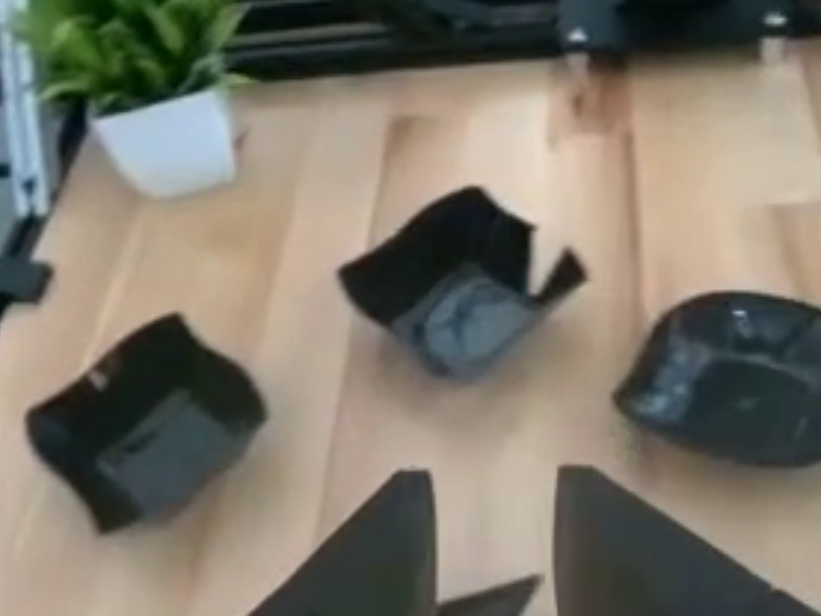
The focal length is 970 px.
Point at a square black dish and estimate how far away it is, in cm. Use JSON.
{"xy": [140, 430], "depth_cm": 40.9}
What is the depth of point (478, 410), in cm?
42.4
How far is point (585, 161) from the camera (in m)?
0.508
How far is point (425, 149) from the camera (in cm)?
53.5
